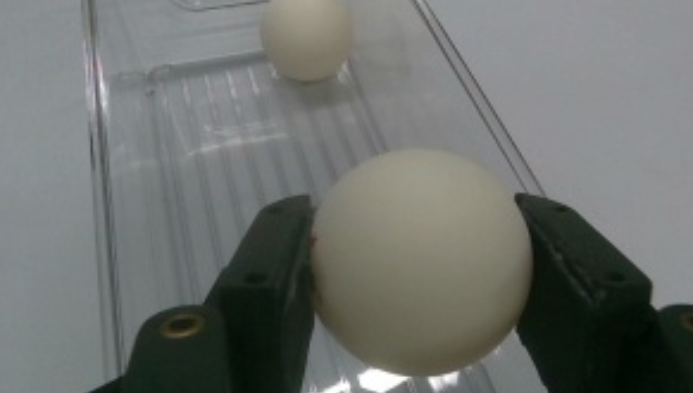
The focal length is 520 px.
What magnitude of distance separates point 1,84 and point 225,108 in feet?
0.341

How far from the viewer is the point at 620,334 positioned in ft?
0.199

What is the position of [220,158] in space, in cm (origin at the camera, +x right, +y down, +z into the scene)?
(-5.2, -1.6, 21.8)

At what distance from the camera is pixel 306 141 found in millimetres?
224

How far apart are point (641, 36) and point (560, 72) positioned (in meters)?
0.060

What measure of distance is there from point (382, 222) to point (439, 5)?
23.6 centimetres

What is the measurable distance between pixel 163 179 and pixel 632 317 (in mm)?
187

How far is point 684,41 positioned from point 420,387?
0.239m

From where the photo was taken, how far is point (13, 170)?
214 mm

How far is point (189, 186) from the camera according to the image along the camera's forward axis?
0.688 feet

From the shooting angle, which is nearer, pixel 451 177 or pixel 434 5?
pixel 451 177

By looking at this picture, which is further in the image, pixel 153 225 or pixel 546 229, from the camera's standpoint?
pixel 153 225

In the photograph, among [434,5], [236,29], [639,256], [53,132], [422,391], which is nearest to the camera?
[422,391]

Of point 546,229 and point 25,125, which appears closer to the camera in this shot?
point 546,229

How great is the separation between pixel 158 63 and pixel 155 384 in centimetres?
21.1

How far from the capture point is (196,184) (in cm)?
21.0

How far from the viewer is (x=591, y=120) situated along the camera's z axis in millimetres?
238

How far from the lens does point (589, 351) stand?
0.062 metres

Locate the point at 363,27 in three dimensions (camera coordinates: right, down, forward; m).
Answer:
(0.009, -0.086, 0.264)

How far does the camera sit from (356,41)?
26.0 cm

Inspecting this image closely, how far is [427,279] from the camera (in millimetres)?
71

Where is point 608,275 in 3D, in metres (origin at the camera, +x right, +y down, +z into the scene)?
(0.032, 0.010, 0.062)

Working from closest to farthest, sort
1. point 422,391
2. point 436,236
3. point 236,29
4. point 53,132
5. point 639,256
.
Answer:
point 436,236
point 422,391
point 639,256
point 53,132
point 236,29
